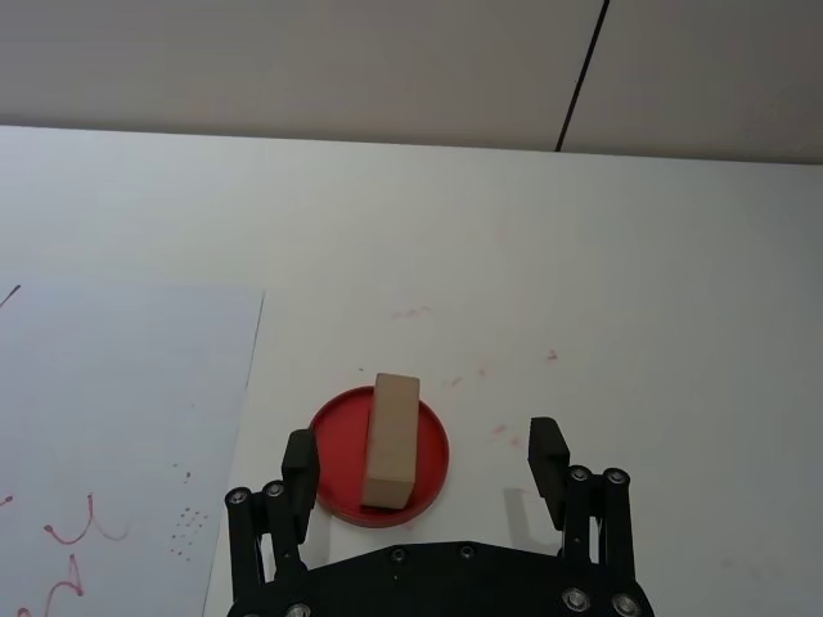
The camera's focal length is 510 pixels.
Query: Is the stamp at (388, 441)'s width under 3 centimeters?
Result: yes
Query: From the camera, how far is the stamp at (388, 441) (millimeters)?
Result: Looks like 193 millimeters.
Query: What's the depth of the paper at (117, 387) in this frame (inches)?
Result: The camera is 9.4 inches from the paper at (117, 387).
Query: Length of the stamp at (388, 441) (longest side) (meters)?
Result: About 0.053 meters, I think.
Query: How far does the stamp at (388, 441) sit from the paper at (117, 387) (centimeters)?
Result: Best guess: 14.0 centimeters.
